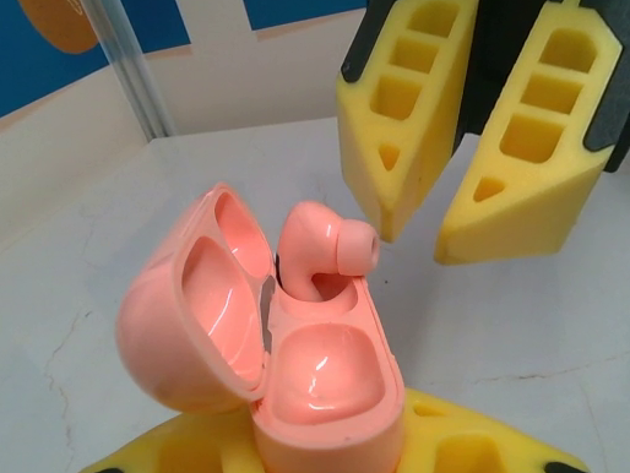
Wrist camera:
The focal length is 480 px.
What's the z-distance of the spot at pixel x=619, y=65 from the camera in cm?
10.0cm

How far off is the spot at pixel x=527, y=250 from the spot at pixel x=251, y=189 in cm?
46.1cm

How far is the spot at pixel x=336, y=386 from where the picture was taken in cm?
6.8cm

Can you estimate how far the spot at pixel x=533, y=79 is from the spot at pixel x=336, y=386 in cm?
8.1cm

How far from the camera would you say the spot at pixel x=533, y=79 is in cm?
10.5cm

Is the camera more than 5cm away from the spot at pixel x=527, y=250?
yes

Is the spot at pixel x=336, y=395 less than 5cm from the camera?
no

